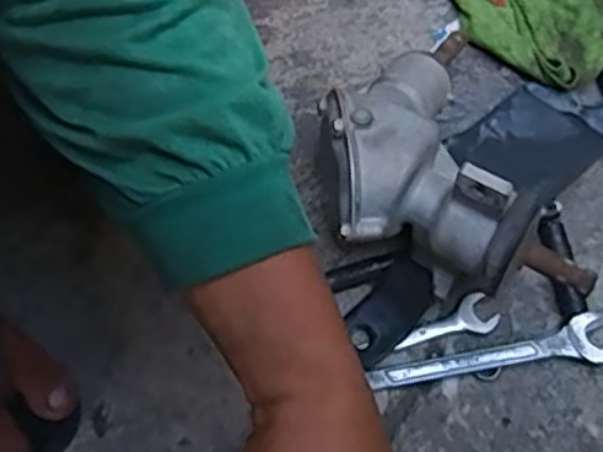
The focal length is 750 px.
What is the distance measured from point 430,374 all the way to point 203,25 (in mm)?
320

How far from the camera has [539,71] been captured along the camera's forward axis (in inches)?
23.14

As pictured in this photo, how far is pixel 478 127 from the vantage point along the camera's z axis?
577mm

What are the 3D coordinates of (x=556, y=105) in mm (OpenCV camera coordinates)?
(202, -97, 583)

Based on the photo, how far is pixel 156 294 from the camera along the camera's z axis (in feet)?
1.843

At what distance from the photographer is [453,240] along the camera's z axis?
44.5cm

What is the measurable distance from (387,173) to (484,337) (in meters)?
0.165

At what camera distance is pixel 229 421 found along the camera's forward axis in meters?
0.536

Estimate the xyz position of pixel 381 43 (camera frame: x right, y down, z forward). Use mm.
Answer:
(68, -155, 616)

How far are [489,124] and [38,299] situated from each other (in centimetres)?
36.3

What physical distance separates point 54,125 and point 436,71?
300mm

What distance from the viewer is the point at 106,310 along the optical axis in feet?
1.839

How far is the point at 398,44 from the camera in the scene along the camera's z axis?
0.616 m

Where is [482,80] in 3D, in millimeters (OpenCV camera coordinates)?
(149, -122, 607)

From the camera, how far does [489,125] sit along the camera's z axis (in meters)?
0.577

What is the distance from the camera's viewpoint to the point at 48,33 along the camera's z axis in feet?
0.984
